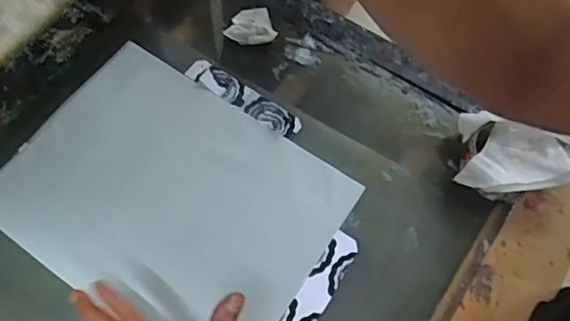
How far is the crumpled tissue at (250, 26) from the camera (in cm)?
67.4
